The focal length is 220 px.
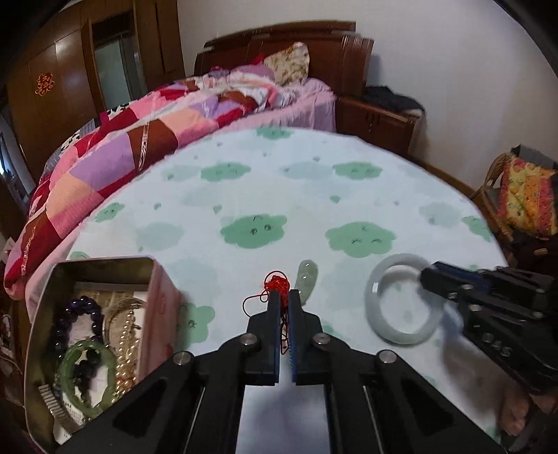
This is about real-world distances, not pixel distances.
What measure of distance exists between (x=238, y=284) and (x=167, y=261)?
82 mm

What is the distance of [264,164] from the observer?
0.287 metres

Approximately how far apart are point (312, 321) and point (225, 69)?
229.7 centimetres

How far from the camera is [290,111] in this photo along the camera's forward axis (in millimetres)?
971

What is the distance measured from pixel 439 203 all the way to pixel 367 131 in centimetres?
117.4

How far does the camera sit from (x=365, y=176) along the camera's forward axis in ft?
0.859

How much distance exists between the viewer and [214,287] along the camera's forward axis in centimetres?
17.5

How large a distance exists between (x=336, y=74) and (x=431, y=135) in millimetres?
813

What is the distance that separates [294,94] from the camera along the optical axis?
1031 millimetres

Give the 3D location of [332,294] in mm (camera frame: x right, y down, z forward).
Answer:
(42, 43, 167)

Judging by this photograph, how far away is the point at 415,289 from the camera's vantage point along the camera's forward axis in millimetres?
160

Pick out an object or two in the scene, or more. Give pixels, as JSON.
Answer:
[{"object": "red cord", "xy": [277, 283]}]

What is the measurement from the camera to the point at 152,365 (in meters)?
0.100

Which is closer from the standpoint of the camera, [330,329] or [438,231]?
[330,329]

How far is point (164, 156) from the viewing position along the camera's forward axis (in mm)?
659

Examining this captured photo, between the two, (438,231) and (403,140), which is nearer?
(438,231)

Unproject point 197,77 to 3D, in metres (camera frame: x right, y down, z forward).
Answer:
(-0.636, -1.241, 1.189)

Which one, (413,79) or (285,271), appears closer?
(285,271)
